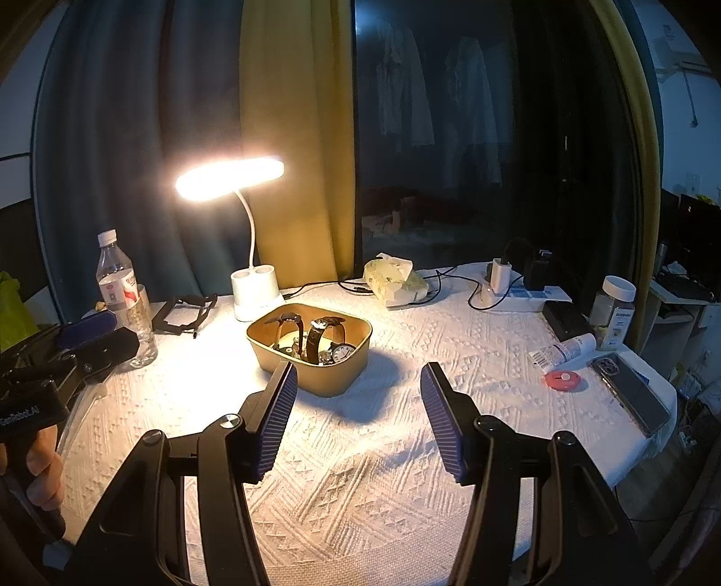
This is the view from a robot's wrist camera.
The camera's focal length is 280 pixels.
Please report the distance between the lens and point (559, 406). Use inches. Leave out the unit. 10.1
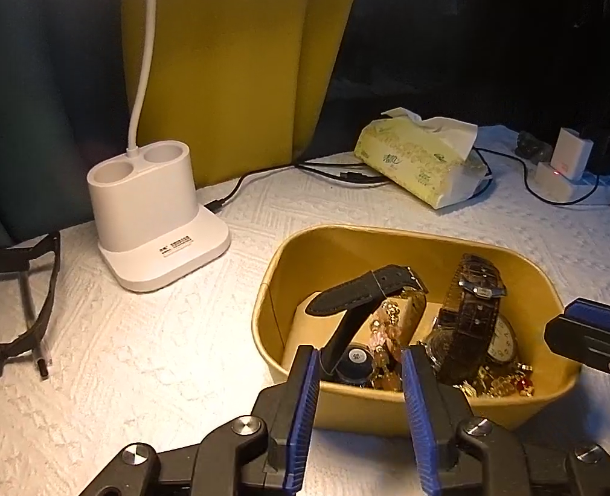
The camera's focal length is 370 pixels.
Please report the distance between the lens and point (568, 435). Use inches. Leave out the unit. 6.2
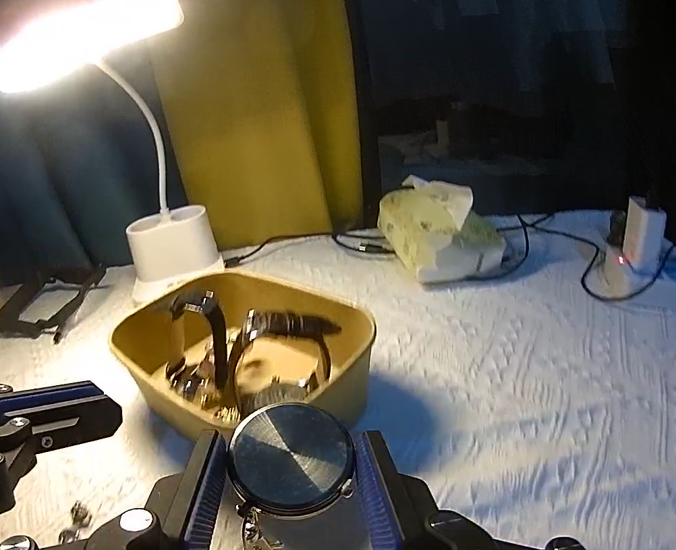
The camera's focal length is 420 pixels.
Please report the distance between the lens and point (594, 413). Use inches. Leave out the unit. 8.4
